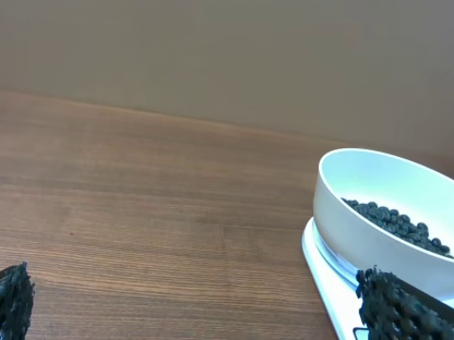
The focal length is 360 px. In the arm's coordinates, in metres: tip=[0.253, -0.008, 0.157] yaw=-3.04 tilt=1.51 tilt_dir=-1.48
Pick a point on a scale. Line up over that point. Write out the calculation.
Scale: pixel (336, 282)
Spot straight below the gripper: below the image
Error right in the image ≈ 0.144 m
Error up in the image ≈ 0.153 m
Image right, in the arm's axes = (cos(yaw), sin(yaw)) = (cos(-3.04), sin(-3.04)) = (-0.995, -0.101)
Image up, in the arm's axes = (-sin(yaw), cos(yaw)) = (0.101, -0.995)
Move = error right × image right + error up × image up = 0.144 × (-0.995, -0.101) + 0.153 × (0.101, -0.995) = (-0.128, -0.167) m
Goal = tip + move = (0.253, -0.008) + (-0.128, -0.167) = (0.125, -0.175) m
Distance to move = √((-0.128)² + (-0.167)²) = 0.210 m
Lined up already (within 0.02 m)? 0.210 ≥ 0.02, so no
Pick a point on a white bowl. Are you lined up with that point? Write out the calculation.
White bowl: pixel (362, 175)
Spot straight below the gripper: below the image
Error right in the image ≈ 0.189 m
Error up in the image ≈ 0.261 m
Image right, in the arm's axes = (cos(yaw), sin(yaw)) = (cos(-3.04), sin(-3.04)) = (-0.995, -0.101)
Image up, in the arm's axes = (-sin(yaw), cos(yaw)) = (0.101, -0.995)
Move = error right × image right + error up × image up = 0.189 × (-0.995, -0.101) + 0.261 × (0.101, -0.995) = (-0.162, -0.279) m
Goal = tip + move = (0.253, -0.008) + (-0.162, -0.279) = (0.091, -0.287) m
Distance to move = √((-0.162)² + (-0.279)²) = 0.323 m
Lined up (within 0.02 m)? 0.323 ≥ 0.02, so no
